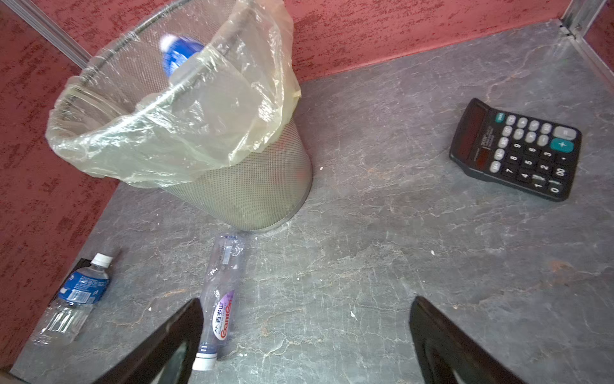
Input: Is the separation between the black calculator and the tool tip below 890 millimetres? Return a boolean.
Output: True
